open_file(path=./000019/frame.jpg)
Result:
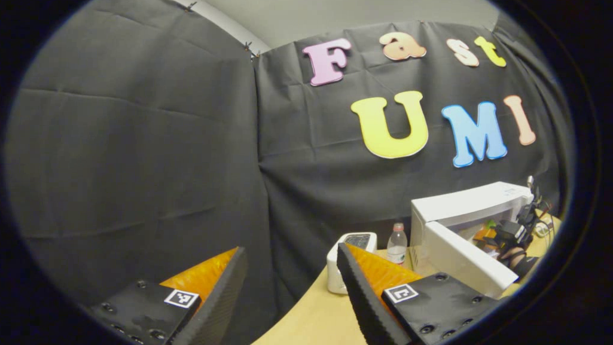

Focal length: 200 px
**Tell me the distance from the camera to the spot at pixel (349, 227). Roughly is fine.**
831 millimetres

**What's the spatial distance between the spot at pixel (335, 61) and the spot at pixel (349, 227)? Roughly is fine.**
999 millimetres

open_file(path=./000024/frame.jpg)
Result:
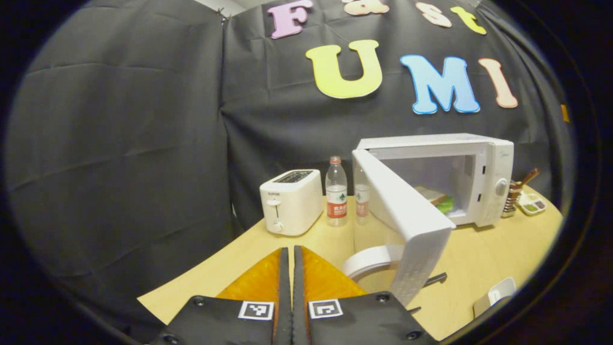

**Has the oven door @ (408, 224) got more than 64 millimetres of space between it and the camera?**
Yes

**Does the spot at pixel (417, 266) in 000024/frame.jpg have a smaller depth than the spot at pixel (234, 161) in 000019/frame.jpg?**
Yes

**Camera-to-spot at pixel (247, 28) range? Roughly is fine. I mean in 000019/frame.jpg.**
1850 millimetres

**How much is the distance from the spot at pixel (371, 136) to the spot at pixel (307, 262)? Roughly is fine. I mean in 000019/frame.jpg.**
781 millimetres

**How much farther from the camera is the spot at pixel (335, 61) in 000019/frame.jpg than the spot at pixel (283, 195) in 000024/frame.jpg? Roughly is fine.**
410 millimetres

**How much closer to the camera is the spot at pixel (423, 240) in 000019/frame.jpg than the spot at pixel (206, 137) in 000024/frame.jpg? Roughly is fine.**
365 millimetres

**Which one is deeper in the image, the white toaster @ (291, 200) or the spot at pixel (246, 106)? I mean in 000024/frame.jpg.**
The spot at pixel (246, 106)

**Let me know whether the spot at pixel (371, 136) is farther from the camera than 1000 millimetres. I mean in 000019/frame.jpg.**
No

